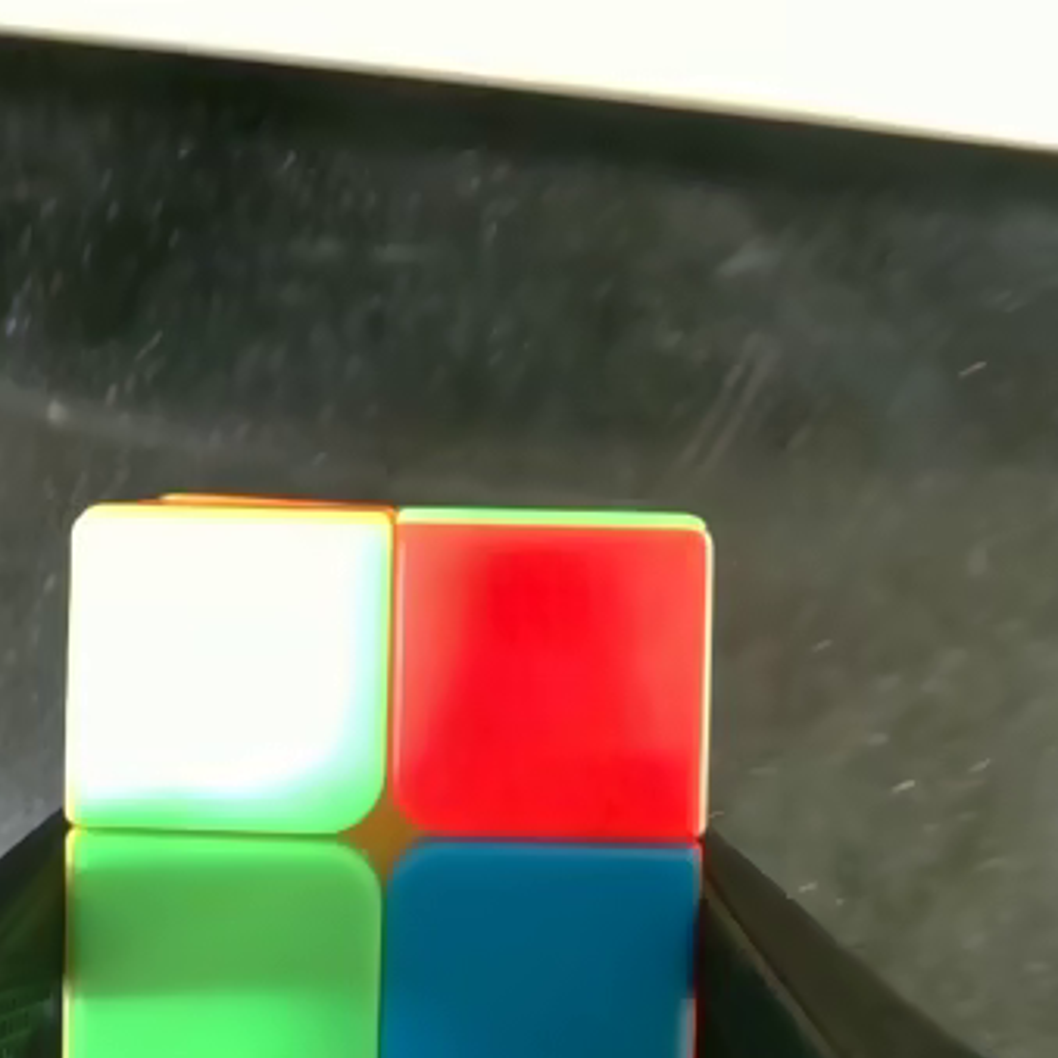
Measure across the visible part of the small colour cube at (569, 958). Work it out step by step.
True span ≈ 2.4 cm
Opposite edges: (385, 958), (691, 958)
Apparent span = 691 - 385 = 306 px
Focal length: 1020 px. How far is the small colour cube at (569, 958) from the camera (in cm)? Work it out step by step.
Distance from the camera = focal length * true span / apparent span = 1020 * 2.4 / 306 = 8.0 cm
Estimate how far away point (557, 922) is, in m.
0.081
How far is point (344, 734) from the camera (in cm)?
8.3
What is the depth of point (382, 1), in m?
0.134
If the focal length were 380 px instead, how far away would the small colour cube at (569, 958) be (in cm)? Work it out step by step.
Distance from the camera = focal length * true span / apparent span = 380 * 2.4 / 306 = 3.0 cm
